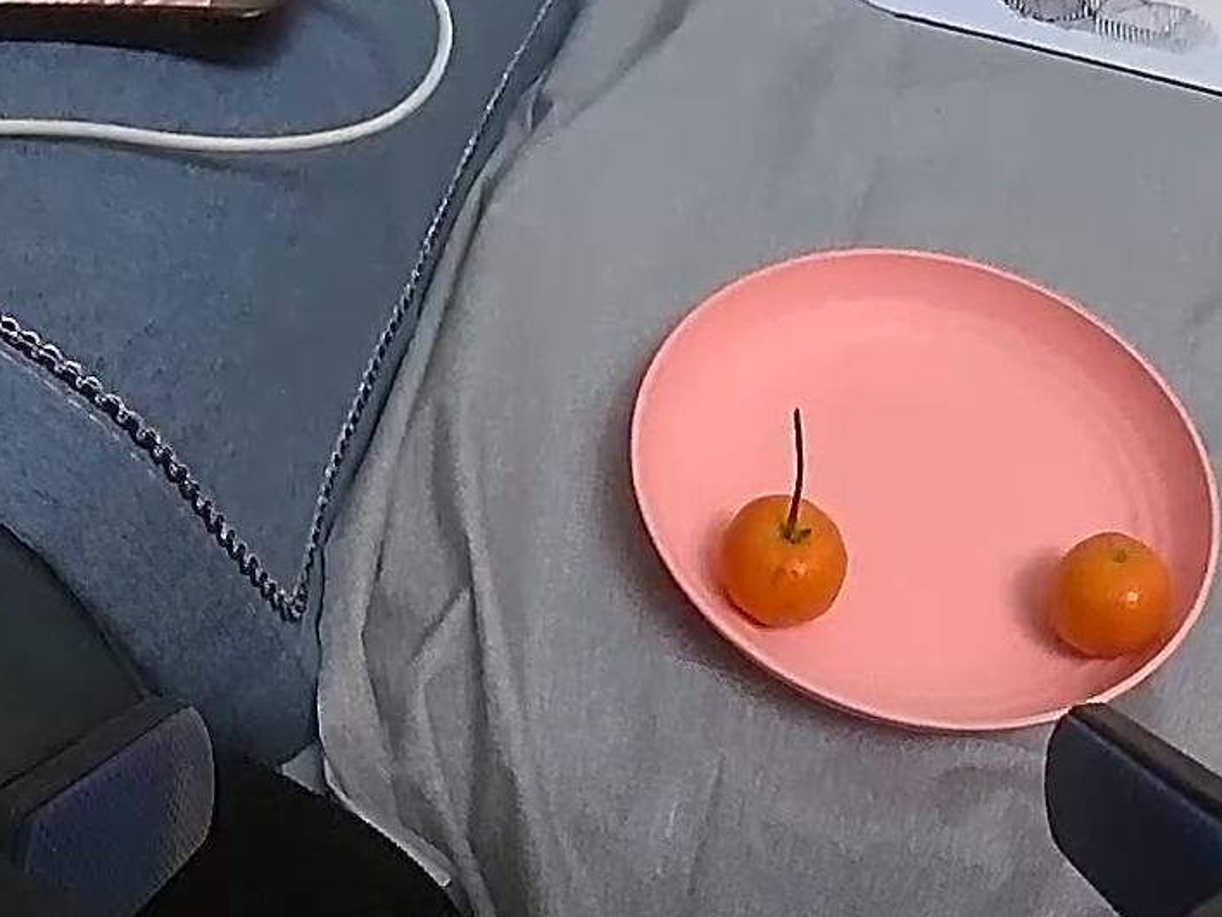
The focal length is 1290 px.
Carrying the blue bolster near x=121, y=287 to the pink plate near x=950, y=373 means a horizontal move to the right in the frame.
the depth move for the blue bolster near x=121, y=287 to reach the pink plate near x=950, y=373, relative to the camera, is farther
